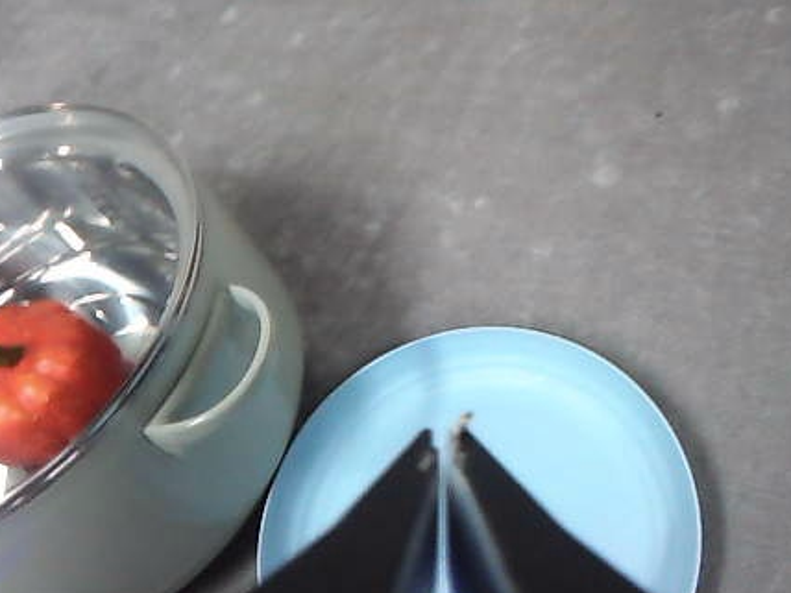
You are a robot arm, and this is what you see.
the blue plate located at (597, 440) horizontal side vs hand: right
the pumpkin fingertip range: 0.303m
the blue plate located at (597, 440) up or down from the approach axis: down
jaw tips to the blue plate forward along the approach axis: 0.230m
